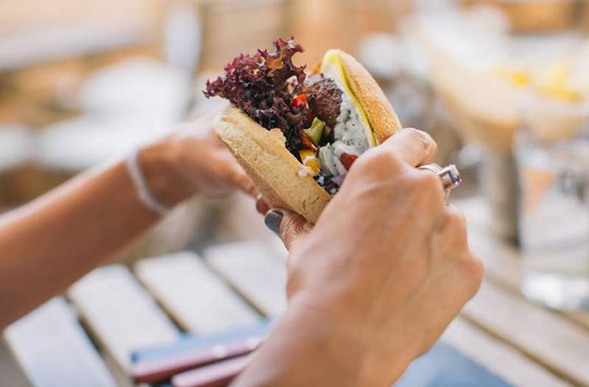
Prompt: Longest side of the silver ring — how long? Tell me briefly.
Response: Approximately 1.0 in.

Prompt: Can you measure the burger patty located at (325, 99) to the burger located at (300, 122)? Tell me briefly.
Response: About 1.0 in, straight-line.

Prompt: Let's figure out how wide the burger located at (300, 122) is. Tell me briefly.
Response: roughly 4.5 in

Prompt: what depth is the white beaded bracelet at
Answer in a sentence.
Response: Its depth is about 41.2 in.

